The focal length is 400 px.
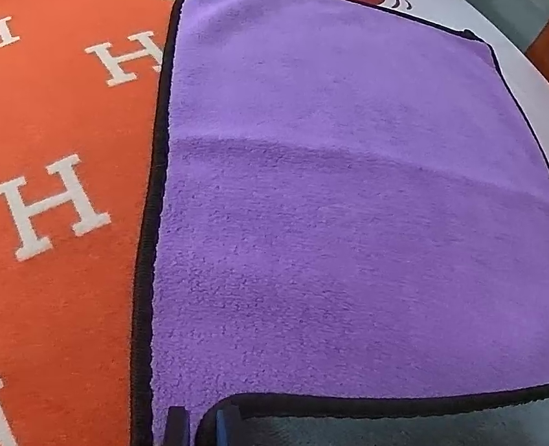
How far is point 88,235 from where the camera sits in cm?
15.7

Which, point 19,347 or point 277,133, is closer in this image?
point 19,347

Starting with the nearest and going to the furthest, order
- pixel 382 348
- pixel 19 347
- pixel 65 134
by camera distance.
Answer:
pixel 19 347 → pixel 382 348 → pixel 65 134

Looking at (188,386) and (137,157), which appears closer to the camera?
(188,386)

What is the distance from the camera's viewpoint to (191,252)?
15.9 cm

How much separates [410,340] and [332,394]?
4.5cm

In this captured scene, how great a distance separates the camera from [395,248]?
0.602ft

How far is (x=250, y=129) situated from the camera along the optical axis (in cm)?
19.7

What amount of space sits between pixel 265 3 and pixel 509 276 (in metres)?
0.239

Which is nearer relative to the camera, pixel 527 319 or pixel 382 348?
pixel 382 348

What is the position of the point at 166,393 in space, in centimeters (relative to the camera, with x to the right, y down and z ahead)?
(-3.8, 6.1, 12.9)

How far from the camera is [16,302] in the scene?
13.6 cm

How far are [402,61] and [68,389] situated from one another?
11.42 inches

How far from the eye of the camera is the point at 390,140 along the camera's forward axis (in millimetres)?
219

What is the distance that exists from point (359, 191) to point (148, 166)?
3.98 inches

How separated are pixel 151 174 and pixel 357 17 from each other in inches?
8.78

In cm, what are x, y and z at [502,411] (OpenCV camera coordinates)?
(11.3, 7.8, 15.1)

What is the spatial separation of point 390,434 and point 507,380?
0.262ft

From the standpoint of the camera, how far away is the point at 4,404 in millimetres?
116

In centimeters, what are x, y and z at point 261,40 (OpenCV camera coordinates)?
(-0.3, -11.9, 23.9)

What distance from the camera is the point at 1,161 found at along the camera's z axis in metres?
0.167

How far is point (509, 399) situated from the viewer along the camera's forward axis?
0.155 metres

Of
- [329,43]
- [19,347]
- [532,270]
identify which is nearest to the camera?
[19,347]
